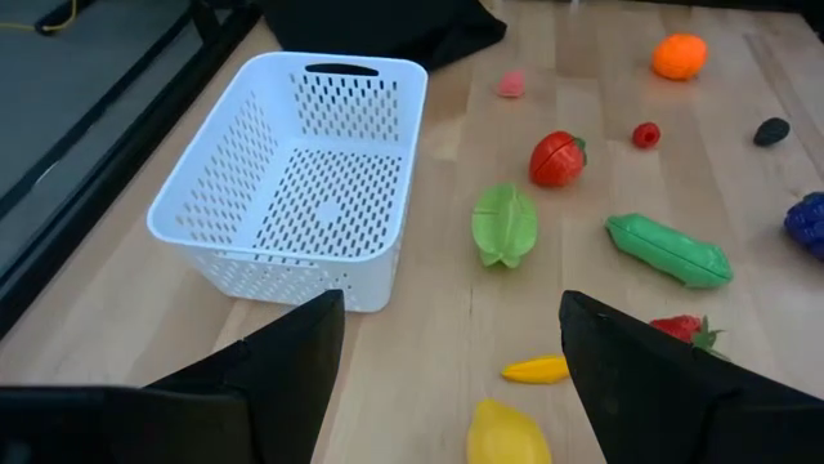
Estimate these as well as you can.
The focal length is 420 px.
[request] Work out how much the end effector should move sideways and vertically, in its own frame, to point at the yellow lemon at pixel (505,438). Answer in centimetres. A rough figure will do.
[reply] 4 cm right and 12 cm down
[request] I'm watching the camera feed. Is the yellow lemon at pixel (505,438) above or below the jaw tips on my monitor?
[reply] below
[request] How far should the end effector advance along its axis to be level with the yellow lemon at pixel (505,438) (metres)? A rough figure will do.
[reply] ~0.07 m
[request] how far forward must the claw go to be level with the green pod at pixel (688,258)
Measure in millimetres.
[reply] ~177 mm
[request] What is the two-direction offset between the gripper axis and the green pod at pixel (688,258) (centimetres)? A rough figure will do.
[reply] 18 cm right and 6 cm down
